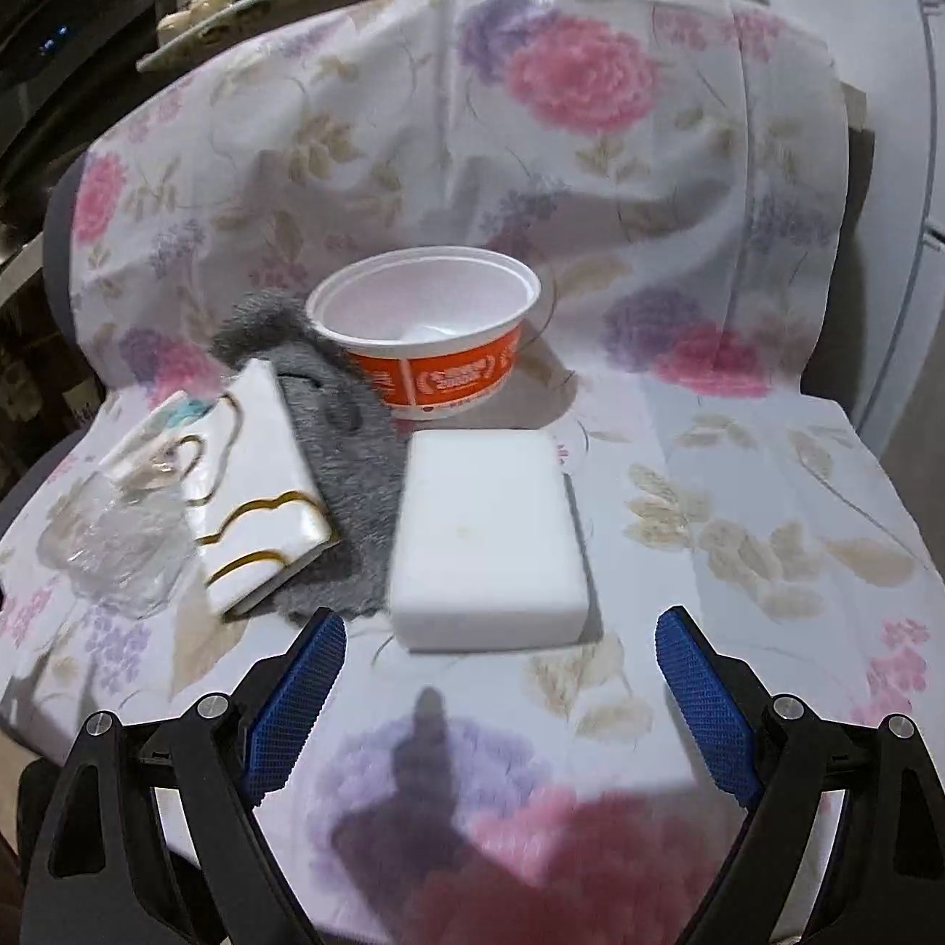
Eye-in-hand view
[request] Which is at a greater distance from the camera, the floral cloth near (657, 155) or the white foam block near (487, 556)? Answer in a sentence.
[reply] The floral cloth is more distant.
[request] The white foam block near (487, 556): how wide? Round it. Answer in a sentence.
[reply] I'd say 7cm.
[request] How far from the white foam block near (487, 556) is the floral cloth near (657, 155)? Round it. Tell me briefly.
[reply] About 29cm apart.
